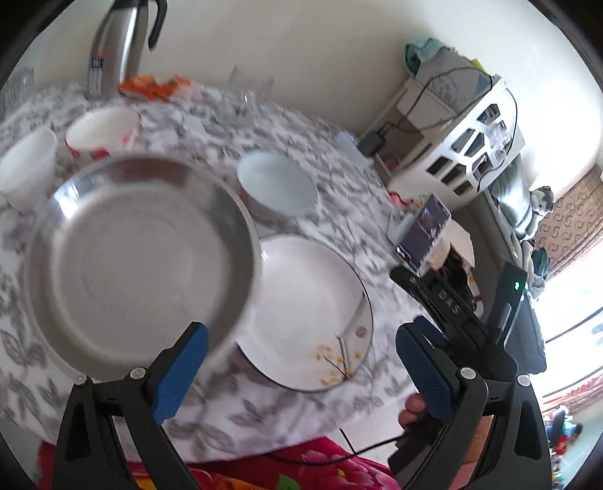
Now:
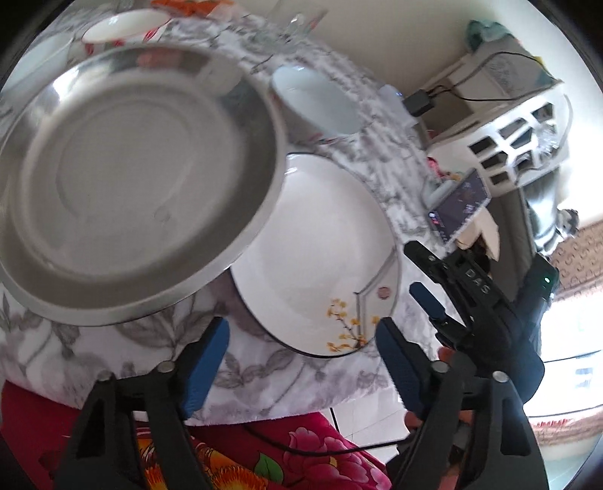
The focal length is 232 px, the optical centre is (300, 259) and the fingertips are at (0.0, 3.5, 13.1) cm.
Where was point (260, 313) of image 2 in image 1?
[263, 367]
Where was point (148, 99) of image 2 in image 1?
[140, 209]
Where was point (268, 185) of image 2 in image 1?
[252, 276]
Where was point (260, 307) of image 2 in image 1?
[262, 363]
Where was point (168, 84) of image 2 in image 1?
[154, 194]
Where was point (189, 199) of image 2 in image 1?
[195, 293]
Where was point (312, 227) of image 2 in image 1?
[292, 293]
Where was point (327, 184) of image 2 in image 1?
[298, 256]
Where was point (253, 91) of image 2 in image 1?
[225, 194]
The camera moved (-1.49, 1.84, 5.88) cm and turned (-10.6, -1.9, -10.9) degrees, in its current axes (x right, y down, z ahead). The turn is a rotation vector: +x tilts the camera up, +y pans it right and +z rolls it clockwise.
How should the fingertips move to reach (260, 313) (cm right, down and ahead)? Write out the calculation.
Same point in image 1: (263, 367)
Lens distortion: small
With the camera's turn undone = (263, 367) rotated by (10.6, 1.9, 10.9) degrees = (258, 311)
Shift in x = 258 − 260 = -2 px, too small to triangulate
Depth by eye ≈ 15.5 cm
Right of the camera ≈ -2.8 cm
Down from the camera ≈ 3.7 cm
From the fingertips = (right, down, depth) − fingertips = (-2.8, 3.7, 15.5) − (0.0, 3.5, 13.1) = (-2.8, 0.2, 2.4) cm
Between the fingers? no
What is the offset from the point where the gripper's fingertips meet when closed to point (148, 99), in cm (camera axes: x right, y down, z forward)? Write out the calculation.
Same point in image 1: (140, 209)
Lens distortion: too large to triangulate
Depth by eye ≈ 13.0 cm
Right of the camera ≈ -13.0 cm
Down from the camera ≈ -13.7 cm
From the fingertips = (right, down, depth) − fingertips = (-13.0, -13.7, 13.0) − (0.0, 3.5, 13.1) = (-13.0, -17.2, -0.1) cm
Between the fingers? no
